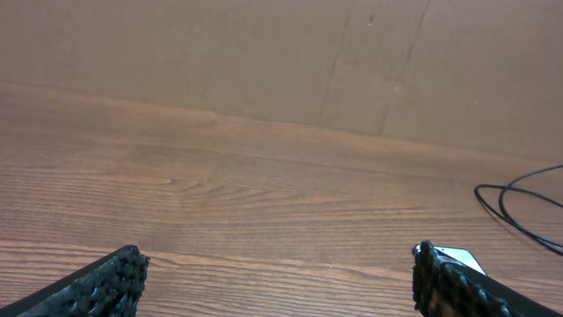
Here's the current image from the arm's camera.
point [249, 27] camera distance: 53.5 centimeters
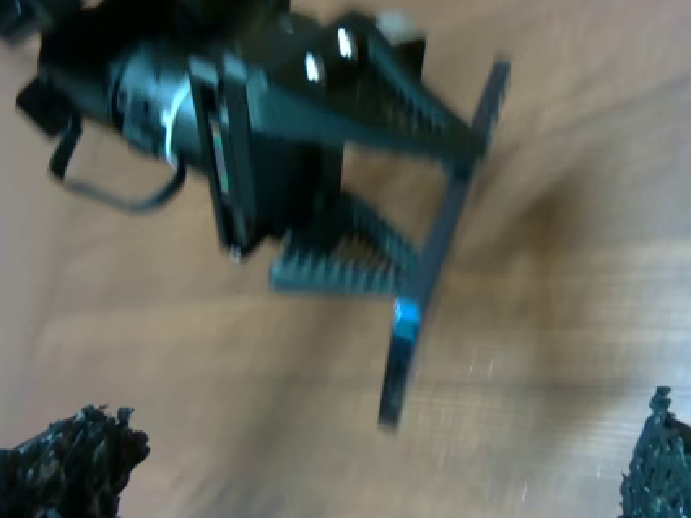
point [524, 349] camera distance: 30.2 centimeters
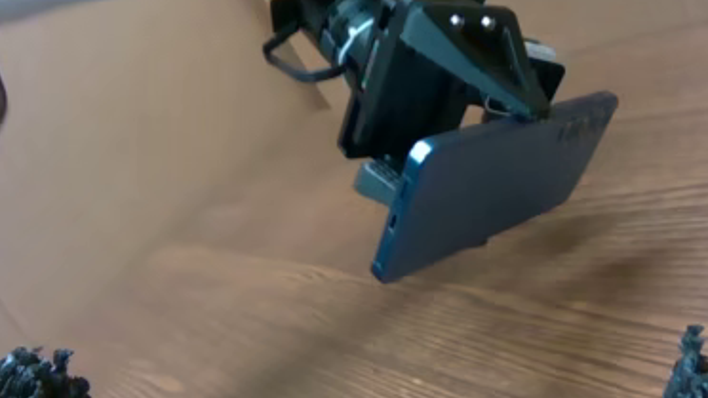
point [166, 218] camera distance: 104.7 centimeters
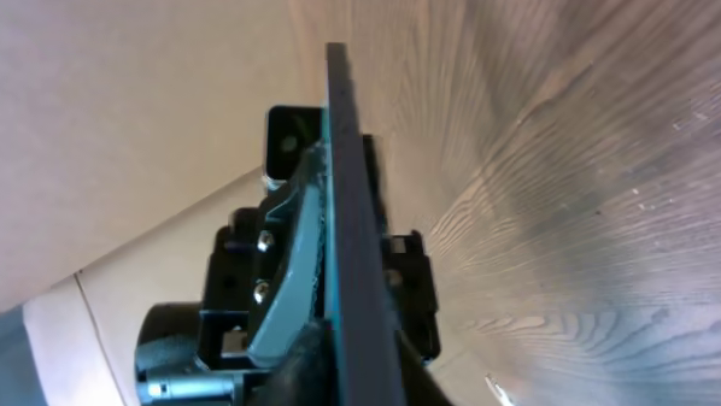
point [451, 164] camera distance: 41.8 centimeters
